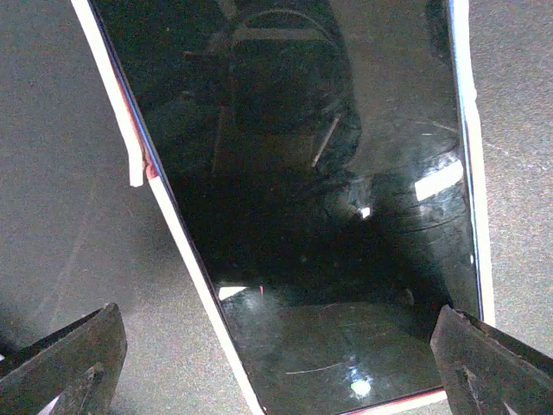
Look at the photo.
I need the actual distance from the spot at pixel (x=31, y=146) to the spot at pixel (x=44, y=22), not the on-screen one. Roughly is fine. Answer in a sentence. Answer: The distance separating the spot at pixel (x=31, y=146) and the spot at pixel (x=44, y=22) is roughly 0.03 meters.
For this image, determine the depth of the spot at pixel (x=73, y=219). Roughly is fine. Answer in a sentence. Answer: Measured from the camera, the spot at pixel (x=73, y=219) is 0.10 meters away.
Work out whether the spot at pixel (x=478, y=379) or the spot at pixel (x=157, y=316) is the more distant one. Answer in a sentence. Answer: Comparing how far the spot at pixel (x=478, y=379) and the spot at pixel (x=157, y=316) are from the camera, the farther is the spot at pixel (x=157, y=316).
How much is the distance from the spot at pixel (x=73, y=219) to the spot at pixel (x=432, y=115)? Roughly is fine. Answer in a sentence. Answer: A straight line from the spot at pixel (x=73, y=219) to the spot at pixel (x=432, y=115) would be 0.10 meters long.
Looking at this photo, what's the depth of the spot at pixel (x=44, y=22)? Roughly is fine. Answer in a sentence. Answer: The spot at pixel (x=44, y=22) has a depth from the camera of 0.08 meters.
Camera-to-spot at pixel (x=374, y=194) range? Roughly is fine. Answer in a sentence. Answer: The spot at pixel (x=374, y=194) sits 0.09 meters from the camera.
